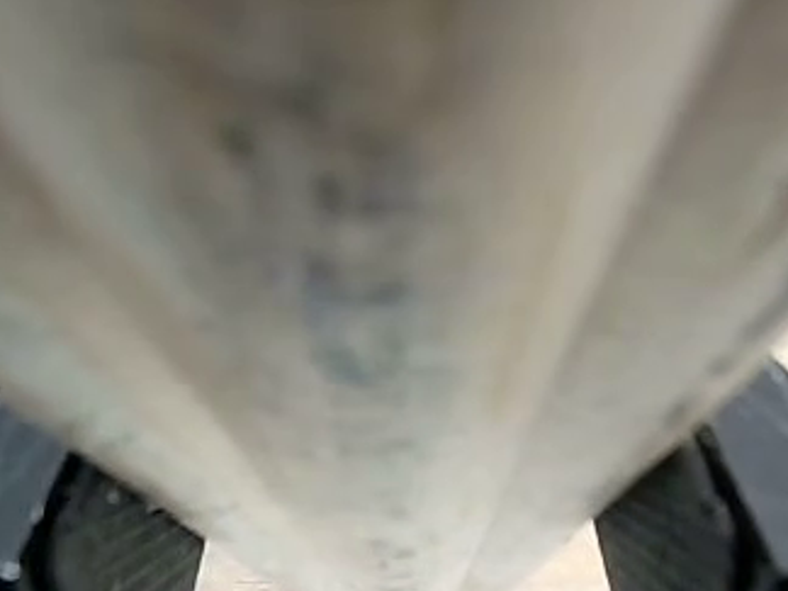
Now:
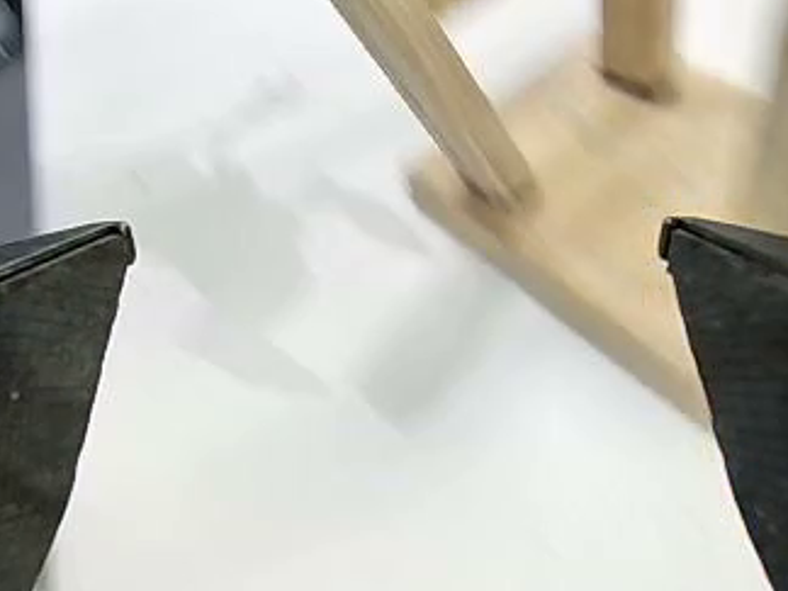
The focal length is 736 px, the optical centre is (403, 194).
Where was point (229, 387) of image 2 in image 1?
out of view
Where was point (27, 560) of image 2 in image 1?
on the gripper
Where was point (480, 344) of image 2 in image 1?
out of view
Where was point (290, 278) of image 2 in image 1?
out of view
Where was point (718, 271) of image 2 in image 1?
on the gripper
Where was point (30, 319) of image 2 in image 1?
on the gripper
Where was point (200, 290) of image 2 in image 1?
out of view
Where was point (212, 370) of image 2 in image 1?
out of view
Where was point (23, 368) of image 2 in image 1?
on the gripper
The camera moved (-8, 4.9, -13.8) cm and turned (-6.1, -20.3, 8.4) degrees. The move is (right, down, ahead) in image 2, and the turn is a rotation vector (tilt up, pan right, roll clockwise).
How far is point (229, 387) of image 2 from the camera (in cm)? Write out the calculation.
In image 1: out of view, so can't triangulate
Depth by eye ≈ 34.3 cm
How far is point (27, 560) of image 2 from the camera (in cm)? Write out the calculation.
In image 1: it moves with the camera, so can't triangulate
Depth by eye ≈ 7.5 cm
